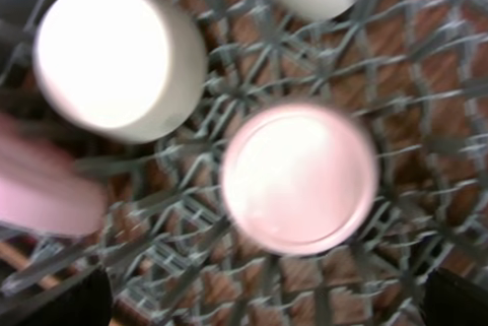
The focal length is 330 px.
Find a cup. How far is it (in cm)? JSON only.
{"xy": [120, 53], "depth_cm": 21.5}
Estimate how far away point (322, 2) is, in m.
0.20
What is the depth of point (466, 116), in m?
0.27
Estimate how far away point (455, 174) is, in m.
0.27
